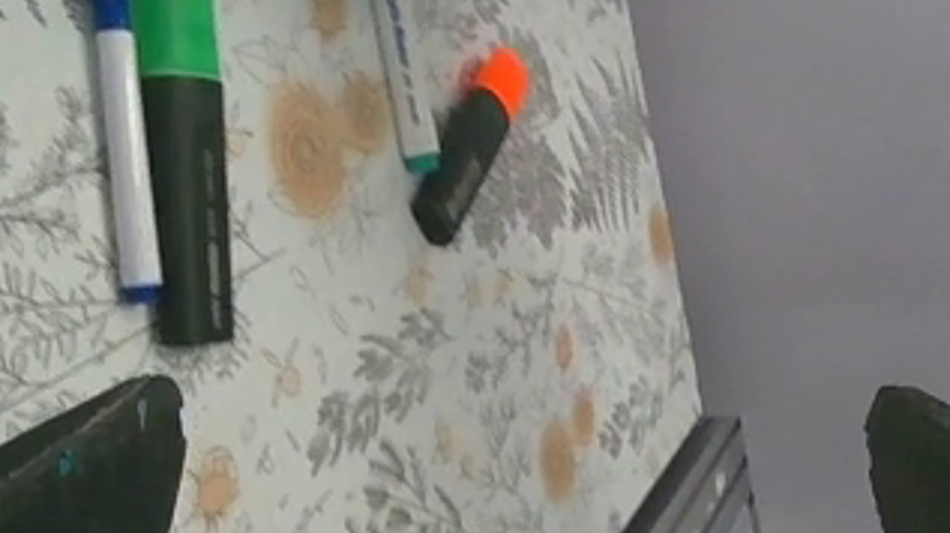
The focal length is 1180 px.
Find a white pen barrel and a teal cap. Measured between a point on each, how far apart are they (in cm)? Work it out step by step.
White pen barrel: at (127, 154), depth ~ 30.5 cm
Teal cap: at (175, 4), depth ~ 31.5 cm
Difference across the image ~ 4.2 cm
Depth difference = 31.5 - 30.5 = 1.0 cm
Distance = sqrt(difference across the image**2 + depth difference**2) = sqrt(4.2**2 + 1.0**2) = 4.3 cm
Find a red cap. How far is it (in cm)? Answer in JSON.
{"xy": [507, 76], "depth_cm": 50.7}
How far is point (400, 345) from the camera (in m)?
0.43
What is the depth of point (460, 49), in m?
0.50
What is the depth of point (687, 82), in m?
0.77
